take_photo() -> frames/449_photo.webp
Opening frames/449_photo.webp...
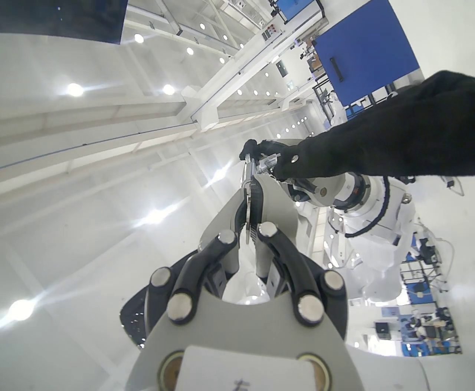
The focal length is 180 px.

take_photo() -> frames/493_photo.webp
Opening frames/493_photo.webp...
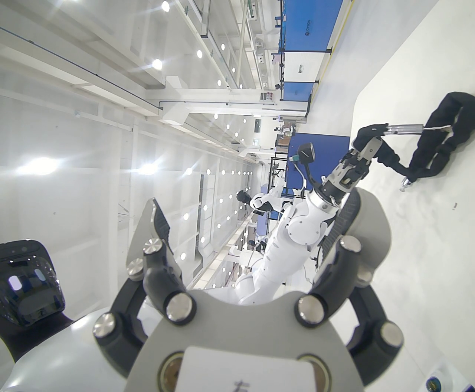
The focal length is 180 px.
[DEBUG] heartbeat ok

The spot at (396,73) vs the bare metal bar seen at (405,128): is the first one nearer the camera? no
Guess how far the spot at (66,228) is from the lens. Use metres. 2.52 metres
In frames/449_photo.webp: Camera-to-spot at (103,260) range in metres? 1.92 metres
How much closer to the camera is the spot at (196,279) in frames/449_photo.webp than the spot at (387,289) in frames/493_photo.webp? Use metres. 0.29 metres
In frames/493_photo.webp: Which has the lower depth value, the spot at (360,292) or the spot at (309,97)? the spot at (360,292)
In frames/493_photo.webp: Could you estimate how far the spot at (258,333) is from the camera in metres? 0.05 metres
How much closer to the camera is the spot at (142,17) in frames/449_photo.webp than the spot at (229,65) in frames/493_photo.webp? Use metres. 2.64 metres
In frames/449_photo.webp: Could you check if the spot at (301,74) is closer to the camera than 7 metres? yes
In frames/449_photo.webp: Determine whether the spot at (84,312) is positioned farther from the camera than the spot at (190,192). no
